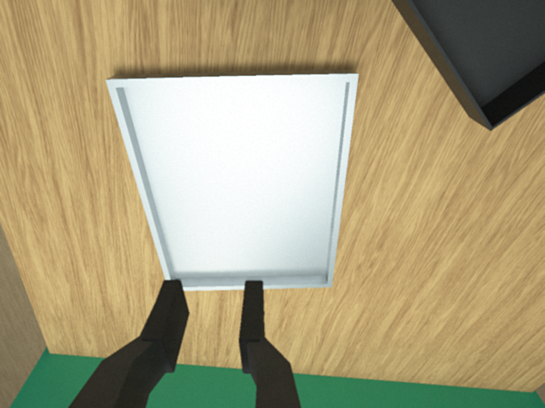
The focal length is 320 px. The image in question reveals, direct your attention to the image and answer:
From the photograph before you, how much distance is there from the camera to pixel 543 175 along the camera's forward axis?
1.309 feet

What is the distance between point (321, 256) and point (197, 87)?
282 millimetres

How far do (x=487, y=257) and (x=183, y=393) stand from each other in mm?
563

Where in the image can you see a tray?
(240,172)

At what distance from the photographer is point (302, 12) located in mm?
297

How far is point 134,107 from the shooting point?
342mm

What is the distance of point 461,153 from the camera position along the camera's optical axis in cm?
38.0

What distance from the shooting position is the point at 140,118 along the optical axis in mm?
348

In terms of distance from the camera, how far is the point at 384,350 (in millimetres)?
612

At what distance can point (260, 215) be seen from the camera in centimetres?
42.4

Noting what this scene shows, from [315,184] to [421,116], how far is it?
141 mm

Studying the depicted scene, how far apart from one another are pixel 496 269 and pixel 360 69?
388 mm

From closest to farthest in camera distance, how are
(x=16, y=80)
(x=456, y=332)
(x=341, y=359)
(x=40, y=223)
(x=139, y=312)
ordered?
1. (x=16, y=80)
2. (x=40, y=223)
3. (x=139, y=312)
4. (x=456, y=332)
5. (x=341, y=359)

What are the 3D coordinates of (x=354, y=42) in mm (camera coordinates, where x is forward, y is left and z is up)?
(312, -80, 157)

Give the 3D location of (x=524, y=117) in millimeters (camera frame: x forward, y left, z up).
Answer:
(357, -281, 96)

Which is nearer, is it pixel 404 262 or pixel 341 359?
pixel 404 262

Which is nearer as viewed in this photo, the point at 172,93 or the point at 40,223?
the point at 172,93

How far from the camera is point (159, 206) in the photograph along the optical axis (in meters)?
0.41
